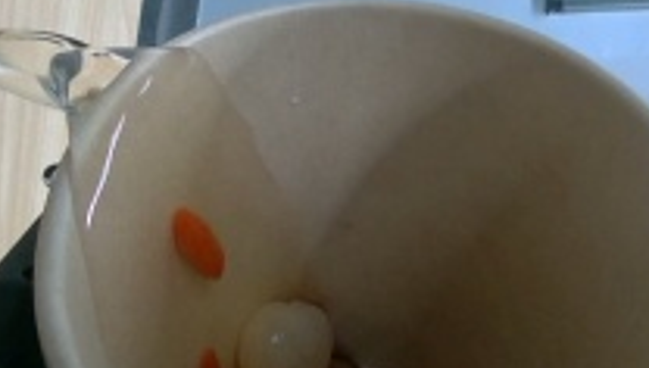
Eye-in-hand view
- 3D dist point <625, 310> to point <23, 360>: 7.3 centimeters
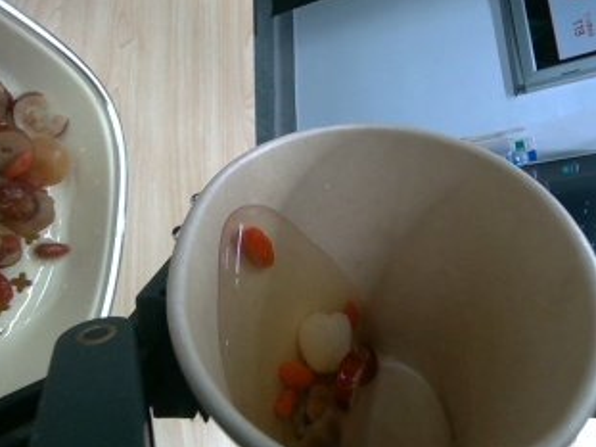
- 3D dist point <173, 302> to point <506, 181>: 7.1 centimeters
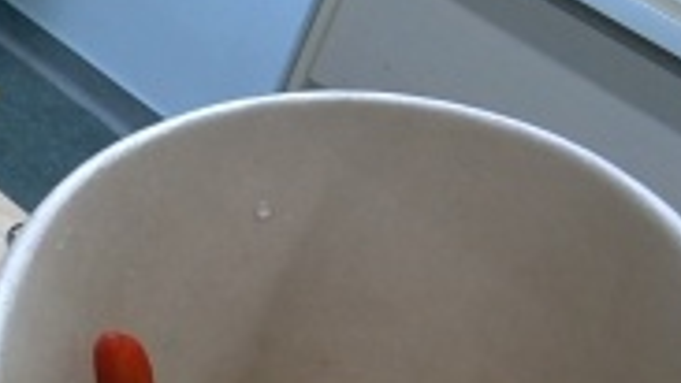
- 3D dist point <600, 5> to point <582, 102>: 15.1 centimeters
